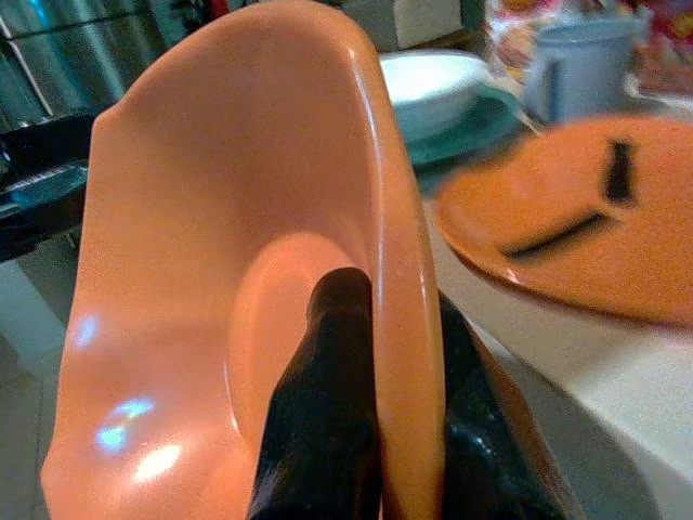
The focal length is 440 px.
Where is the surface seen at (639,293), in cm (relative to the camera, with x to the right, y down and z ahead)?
(13.1, 1.7, 19.5)

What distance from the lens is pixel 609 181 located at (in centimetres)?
27.7

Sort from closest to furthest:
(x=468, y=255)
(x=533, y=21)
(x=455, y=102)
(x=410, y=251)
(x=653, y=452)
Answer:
(x=410, y=251)
(x=653, y=452)
(x=468, y=255)
(x=455, y=102)
(x=533, y=21)

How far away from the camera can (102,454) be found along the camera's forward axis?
0.175 meters

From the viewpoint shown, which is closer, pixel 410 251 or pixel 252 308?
pixel 410 251

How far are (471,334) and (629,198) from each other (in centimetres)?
24.7

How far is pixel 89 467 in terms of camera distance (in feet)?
0.567

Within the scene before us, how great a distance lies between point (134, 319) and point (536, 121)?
0.343 m

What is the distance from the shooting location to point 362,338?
0.066 m

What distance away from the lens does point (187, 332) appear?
18.6 centimetres

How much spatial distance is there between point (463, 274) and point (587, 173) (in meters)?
0.127

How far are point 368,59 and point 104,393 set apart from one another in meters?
0.176

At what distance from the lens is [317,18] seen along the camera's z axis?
8.7 cm

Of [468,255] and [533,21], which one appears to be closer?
[468,255]

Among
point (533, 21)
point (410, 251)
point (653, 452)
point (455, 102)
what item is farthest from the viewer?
point (533, 21)

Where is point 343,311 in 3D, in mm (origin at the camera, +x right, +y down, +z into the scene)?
(0, 9, 70)

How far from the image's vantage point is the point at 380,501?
56 mm

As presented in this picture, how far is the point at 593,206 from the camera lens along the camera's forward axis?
26.2 centimetres

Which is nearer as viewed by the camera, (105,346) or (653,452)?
(653,452)

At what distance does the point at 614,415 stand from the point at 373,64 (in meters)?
0.156

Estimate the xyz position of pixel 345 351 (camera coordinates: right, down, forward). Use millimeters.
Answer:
(0, 14, 63)

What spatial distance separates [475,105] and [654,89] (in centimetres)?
20.4

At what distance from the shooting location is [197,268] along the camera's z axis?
183mm
